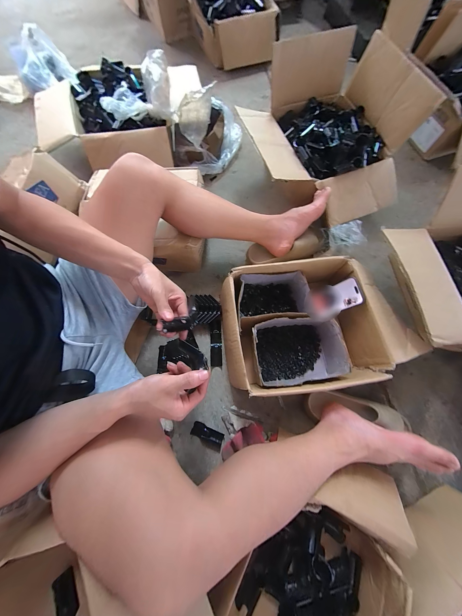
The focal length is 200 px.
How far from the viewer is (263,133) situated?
598mm

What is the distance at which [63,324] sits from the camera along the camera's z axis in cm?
36.5

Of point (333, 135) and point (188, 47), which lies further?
point (188, 47)

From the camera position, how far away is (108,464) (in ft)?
0.982

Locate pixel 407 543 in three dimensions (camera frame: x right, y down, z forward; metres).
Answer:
(0.305, 0.407, 0.345)

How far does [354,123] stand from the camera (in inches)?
23.24

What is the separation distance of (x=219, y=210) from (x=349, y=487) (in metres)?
0.677

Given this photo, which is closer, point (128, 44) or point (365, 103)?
point (365, 103)

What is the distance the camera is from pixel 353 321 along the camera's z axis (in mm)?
514

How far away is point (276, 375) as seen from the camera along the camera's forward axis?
0.532m

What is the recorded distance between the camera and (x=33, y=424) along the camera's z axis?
0.302 m

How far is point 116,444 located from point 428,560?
24.33 inches

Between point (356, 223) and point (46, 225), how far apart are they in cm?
74.6

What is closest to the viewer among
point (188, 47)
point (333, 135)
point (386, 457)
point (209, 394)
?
point (386, 457)

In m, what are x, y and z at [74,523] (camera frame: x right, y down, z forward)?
(-0.209, 0.289, 0.269)

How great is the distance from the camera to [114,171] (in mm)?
417

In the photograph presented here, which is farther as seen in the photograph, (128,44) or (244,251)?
(128,44)

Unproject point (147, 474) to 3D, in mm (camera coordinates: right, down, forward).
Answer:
(-124, 248, 298)

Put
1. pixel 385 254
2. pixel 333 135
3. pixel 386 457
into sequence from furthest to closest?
pixel 385 254 > pixel 333 135 > pixel 386 457

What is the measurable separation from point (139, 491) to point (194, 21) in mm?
1693

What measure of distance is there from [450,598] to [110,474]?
596 millimetres

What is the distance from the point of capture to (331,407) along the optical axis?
0.471 meters

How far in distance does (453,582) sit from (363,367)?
368 mm
